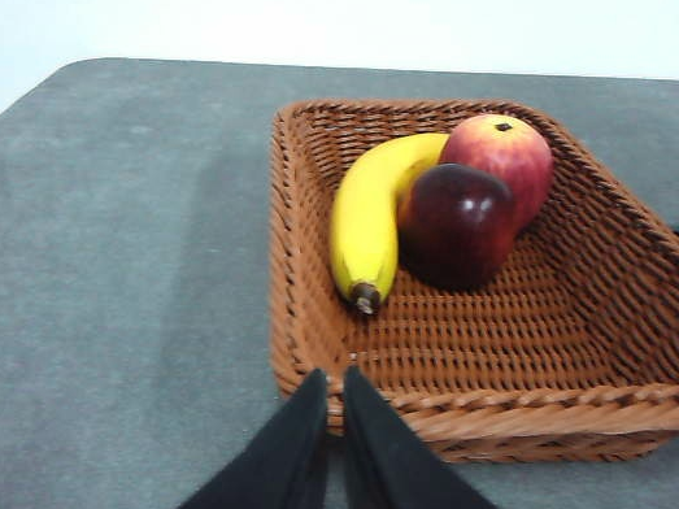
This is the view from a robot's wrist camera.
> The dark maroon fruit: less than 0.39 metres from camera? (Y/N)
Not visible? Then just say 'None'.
Y
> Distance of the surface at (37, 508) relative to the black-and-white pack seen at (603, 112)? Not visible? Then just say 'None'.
None
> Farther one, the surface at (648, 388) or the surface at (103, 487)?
The surface at (103, 487)
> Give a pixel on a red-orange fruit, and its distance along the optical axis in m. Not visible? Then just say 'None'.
(503, 153), 0.337 metres
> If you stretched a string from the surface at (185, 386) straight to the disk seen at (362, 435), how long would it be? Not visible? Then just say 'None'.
None
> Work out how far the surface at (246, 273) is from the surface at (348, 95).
Approx. 0.337 metres
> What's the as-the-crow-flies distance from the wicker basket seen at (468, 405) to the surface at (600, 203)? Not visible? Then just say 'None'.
Approx. 0.187 metres
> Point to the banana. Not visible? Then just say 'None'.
(368, 217)
